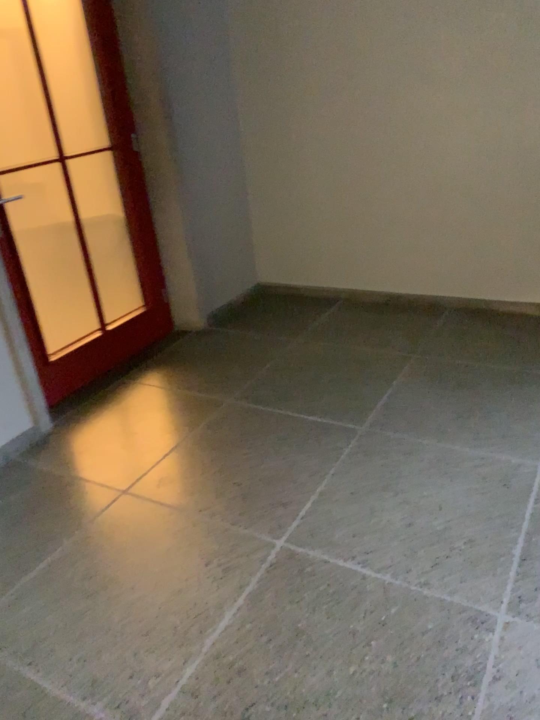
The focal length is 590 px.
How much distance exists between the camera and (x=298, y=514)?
79.6 inches

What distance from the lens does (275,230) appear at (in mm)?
3910

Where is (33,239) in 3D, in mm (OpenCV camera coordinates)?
(-1076, -518, 2717)

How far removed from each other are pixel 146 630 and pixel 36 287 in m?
1.72

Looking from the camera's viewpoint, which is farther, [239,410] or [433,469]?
[239,410]

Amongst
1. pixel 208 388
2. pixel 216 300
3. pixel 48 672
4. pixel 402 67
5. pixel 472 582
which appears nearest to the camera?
pixel 48 672

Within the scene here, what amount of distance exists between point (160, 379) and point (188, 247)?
84 centimetres

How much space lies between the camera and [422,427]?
243cm

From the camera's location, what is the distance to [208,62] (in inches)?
135

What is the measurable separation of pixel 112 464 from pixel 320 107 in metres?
2.33

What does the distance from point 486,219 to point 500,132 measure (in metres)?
0.45

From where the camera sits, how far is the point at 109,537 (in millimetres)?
2002

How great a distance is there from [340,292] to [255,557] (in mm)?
2323

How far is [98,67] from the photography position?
2.94 metres

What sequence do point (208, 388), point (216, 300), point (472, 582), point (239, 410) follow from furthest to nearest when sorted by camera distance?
point (216, 300)
point (208, 388)
point (239, 410)
point (472, 582)

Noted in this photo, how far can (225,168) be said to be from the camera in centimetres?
375

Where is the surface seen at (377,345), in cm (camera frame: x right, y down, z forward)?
(58, -3, 317)

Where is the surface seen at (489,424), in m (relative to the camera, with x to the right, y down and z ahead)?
(0.89, 0.29, 2.40)

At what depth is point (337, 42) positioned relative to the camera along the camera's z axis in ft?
10.6

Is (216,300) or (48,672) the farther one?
(216,300)

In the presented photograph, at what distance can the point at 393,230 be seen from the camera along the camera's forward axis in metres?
3.52

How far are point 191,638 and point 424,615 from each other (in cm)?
64
